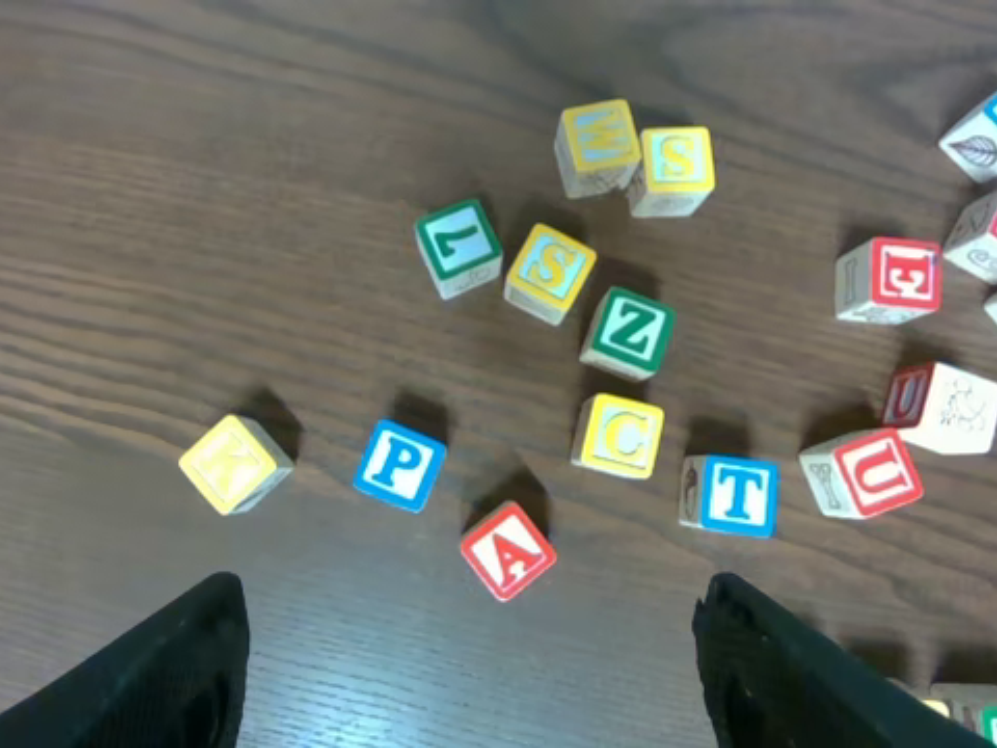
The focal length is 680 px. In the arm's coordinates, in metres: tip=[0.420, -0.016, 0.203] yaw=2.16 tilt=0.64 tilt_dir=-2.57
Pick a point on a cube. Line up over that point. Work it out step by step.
Cube: pixel (505, 549)
Spot straight below the gripper: (453, 535)
Offset right in the image ≈ 0.021 m
Offset up in the image ≈ -0.004 m
Image right, in the arm's axes = (cos(yaw), sin(yaw)) = (cos(2.16), sin(2.16)) = (-0.556, 0.831)
Image up, in the arm's axes = (-sin(yaw), cos(yaw)) = (-0.831, -0.556)
Move = offset right × image right + offset up × image up = 0.021 × (-0.556, 0.831) + (-0.004) × (-0.831, -0.556) = (-0.008, 0.020) m
Goal = tip + move = (0.420, -0.016) + (-0.008, 0.020) = (0.412, 0.004) m
Distance to move = √((-0.008)² + 0.020²) = 0.022 m
Lined up to begin with (within 0.02 m)? 0.022 ≥ 0.02, so no
